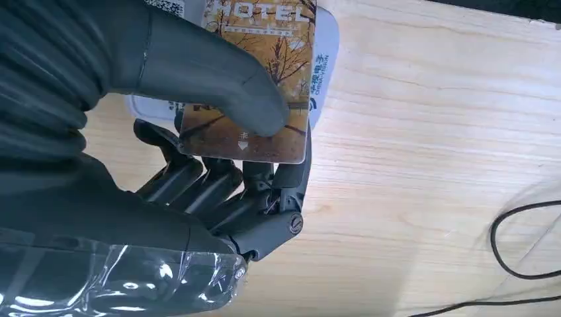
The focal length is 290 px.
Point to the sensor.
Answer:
(323, 59)

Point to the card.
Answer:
[291, 71]

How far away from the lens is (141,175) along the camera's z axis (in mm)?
248
